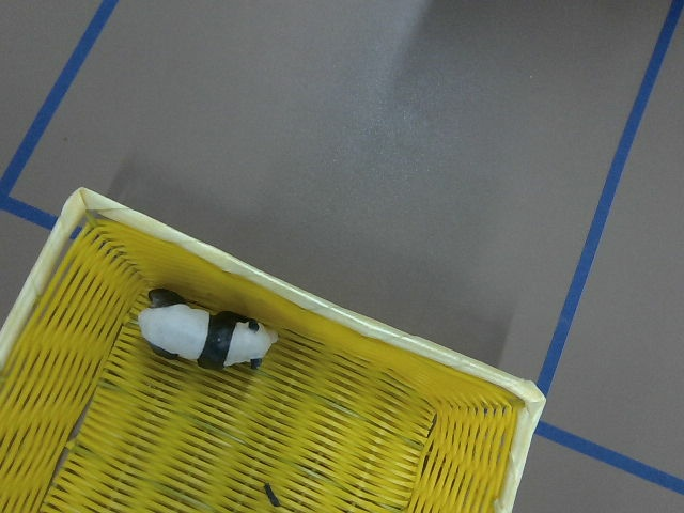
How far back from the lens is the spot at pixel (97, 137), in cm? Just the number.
34.8
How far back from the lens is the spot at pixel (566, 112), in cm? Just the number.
38.5
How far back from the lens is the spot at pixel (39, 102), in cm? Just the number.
34.7
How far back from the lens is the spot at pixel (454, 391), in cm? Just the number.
30.4
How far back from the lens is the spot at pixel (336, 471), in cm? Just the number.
32.5
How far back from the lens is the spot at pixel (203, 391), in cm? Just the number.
32.5
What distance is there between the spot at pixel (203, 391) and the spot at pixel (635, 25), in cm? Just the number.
43.9
